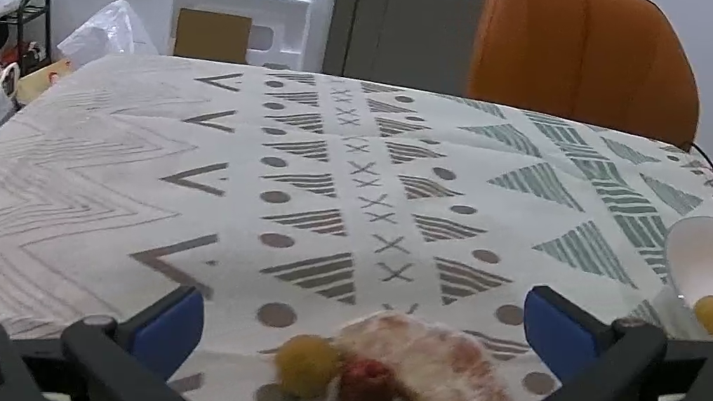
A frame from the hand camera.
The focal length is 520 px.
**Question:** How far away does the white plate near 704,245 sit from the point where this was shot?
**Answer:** Estimated at 329 millimetres.

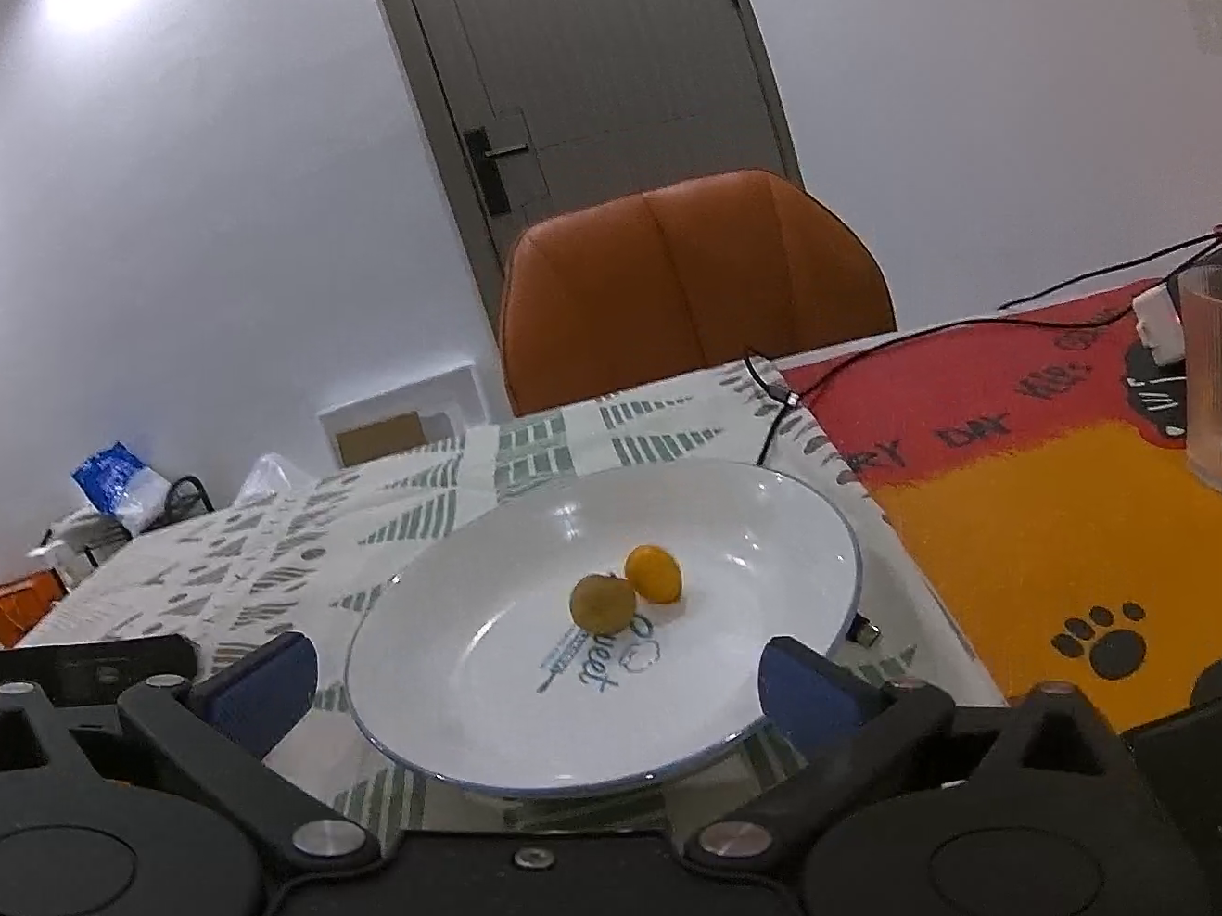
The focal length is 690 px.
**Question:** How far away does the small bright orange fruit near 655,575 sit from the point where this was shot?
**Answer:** Estimated at 298 millimetres.

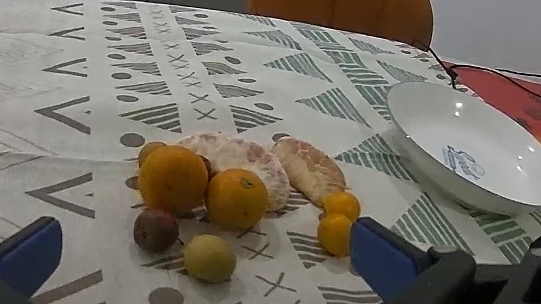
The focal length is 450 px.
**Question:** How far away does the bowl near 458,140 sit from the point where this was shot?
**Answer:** Estimated at 435 millimetres.

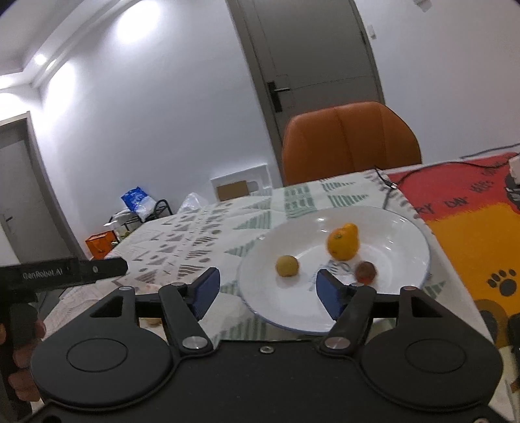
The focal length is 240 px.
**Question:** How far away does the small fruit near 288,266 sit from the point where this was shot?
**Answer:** Estimated at 278 millimetres.

